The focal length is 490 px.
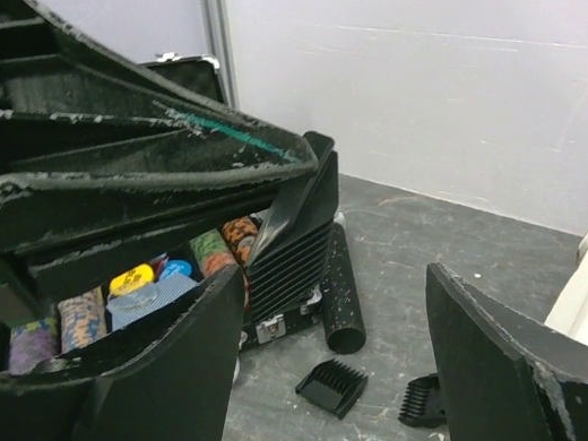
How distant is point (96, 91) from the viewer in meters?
0.137

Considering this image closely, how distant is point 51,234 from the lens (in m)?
0.117

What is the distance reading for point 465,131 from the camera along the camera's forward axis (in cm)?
65.0

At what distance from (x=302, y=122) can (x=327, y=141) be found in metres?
0.694

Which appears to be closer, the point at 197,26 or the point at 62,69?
the point at 62,69

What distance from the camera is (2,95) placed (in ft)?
0.429

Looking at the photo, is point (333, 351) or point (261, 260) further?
point (333, 351)

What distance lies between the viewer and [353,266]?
23.32 inches

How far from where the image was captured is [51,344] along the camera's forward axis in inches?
18.25

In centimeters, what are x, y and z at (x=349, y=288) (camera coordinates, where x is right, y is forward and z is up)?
(5.9, 50.5, -7.1)

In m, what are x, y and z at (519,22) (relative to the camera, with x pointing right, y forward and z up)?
(0.266, 0.548, 0.234)

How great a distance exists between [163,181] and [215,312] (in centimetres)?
3.3

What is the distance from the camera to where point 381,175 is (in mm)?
770

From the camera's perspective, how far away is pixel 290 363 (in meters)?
0.467

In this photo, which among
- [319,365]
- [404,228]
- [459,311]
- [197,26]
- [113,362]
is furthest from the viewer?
[197,26]

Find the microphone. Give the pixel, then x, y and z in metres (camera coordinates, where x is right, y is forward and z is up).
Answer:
(343,307), at (0.049, 0.476, -0.085)

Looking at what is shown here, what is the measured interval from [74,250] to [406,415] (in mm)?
349

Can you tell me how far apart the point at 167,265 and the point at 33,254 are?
18.91 inches
